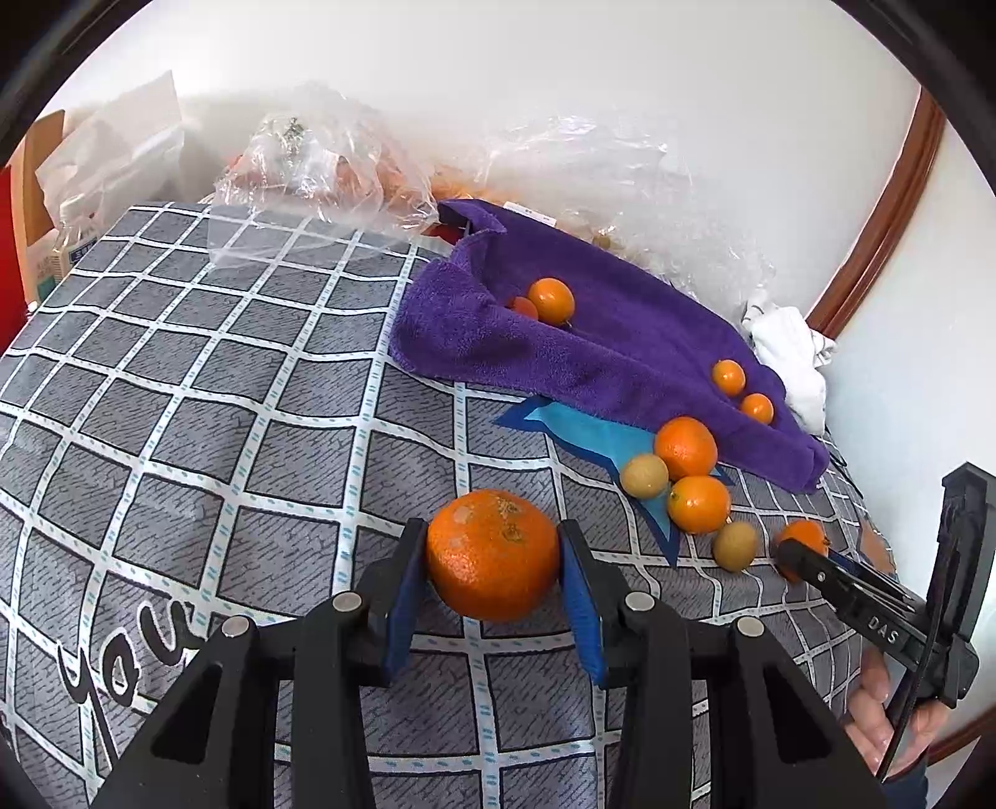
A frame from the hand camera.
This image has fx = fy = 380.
Which is nearer in depth, the mandarin near [493, 556] or the cloth near [187, 386]?
(A) the mandarin (B) the cloth
(A)
The mandarin near [493, 556] less wide than 3 inches?
(A) No (B) Yes
(B)
